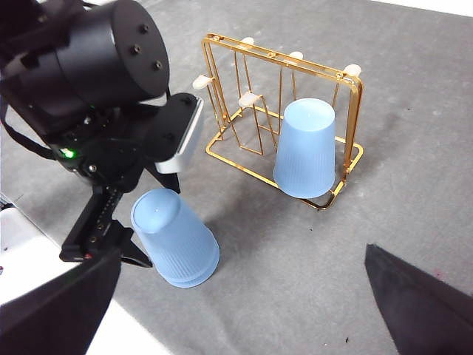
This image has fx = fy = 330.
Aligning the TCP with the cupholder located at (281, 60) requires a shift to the right.
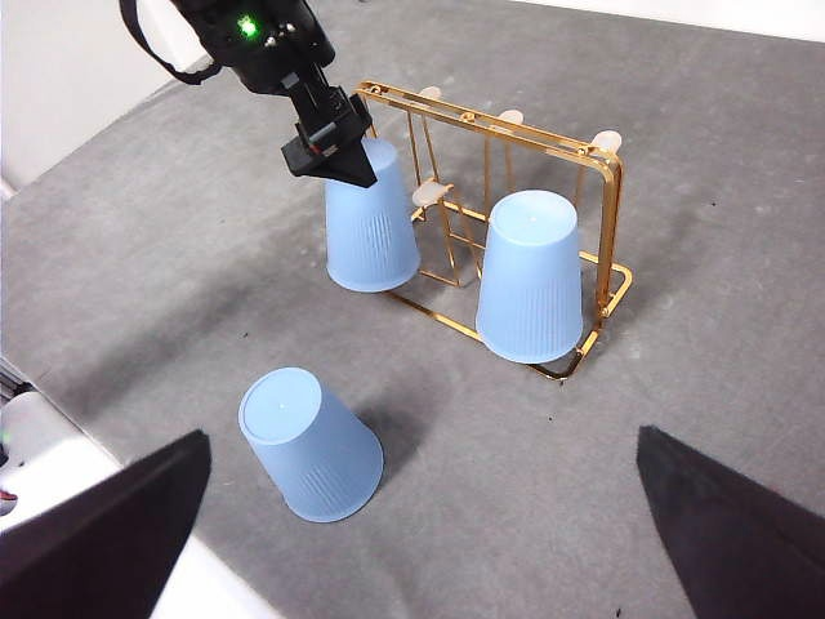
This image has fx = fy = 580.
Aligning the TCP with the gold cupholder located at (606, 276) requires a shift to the right.
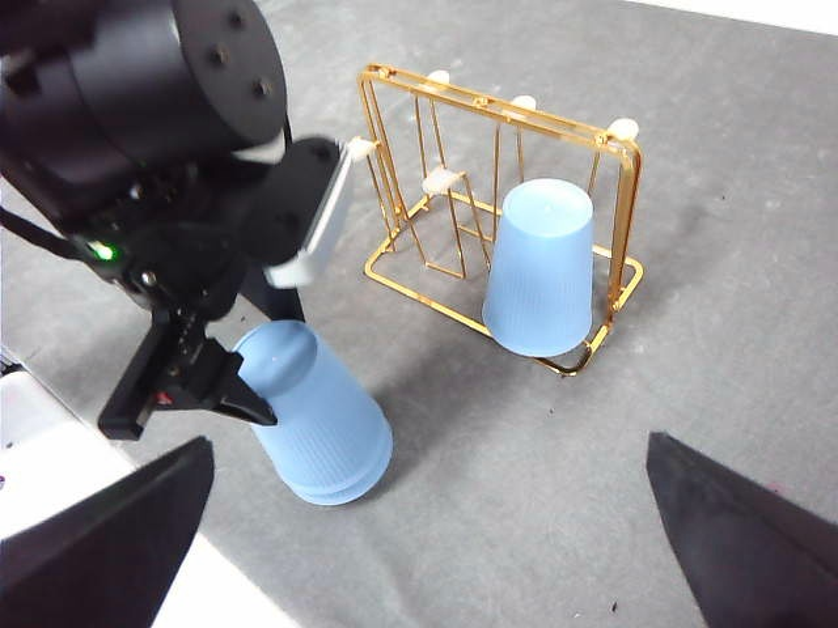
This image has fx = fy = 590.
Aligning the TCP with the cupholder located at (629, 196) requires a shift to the right.
